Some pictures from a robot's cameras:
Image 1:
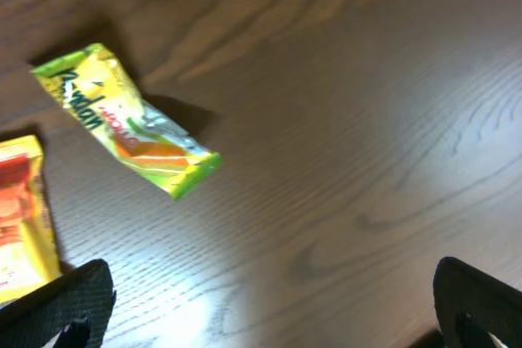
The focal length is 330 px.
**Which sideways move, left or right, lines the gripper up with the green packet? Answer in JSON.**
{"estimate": "left"}

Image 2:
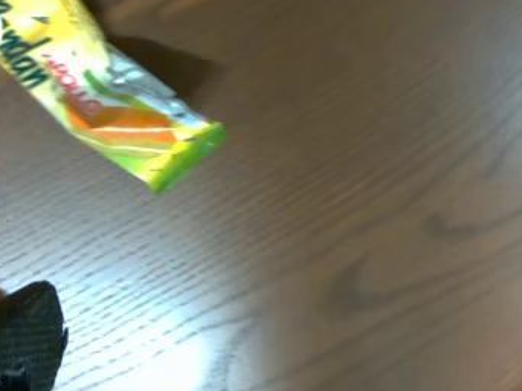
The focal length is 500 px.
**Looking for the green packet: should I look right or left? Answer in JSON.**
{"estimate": "left"}

